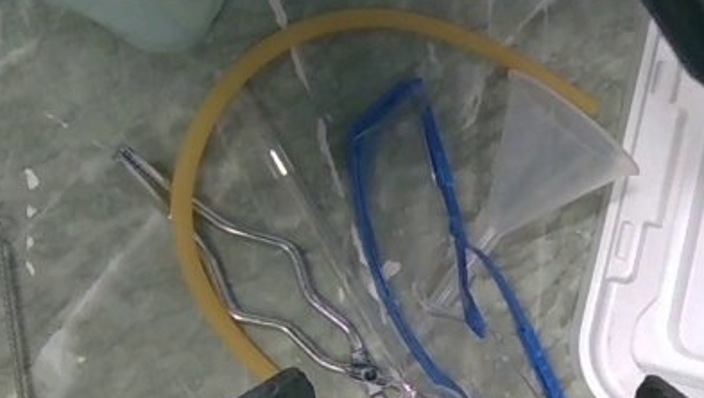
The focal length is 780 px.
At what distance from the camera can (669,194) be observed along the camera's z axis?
31.7cm

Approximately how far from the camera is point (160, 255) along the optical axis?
29.6 cm

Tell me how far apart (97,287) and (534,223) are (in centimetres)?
16.9

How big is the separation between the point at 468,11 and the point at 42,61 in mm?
159

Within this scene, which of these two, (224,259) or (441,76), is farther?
(441,76)

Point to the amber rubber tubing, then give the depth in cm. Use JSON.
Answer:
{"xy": [364, 22], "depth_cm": 31.5}

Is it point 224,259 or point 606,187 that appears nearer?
point 224,259

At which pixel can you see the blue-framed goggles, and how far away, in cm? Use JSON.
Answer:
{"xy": [454, 264], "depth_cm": 31.1}

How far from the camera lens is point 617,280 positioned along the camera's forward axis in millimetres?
309

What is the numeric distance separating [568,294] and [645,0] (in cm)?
13.0

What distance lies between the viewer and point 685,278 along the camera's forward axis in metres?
0.313

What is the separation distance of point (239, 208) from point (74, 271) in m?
0.060

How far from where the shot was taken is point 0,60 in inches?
11.69

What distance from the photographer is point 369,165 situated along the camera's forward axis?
312 millimetres

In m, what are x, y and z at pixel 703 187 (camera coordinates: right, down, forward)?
(0.152, -0.007, 0.319)

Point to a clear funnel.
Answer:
(543, 156)

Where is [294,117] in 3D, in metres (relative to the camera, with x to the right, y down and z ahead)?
(-0.020, -0.030, 0.310)

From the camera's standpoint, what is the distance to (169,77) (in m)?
0.305

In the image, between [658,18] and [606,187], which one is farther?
[606,187]

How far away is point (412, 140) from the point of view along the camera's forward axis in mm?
316
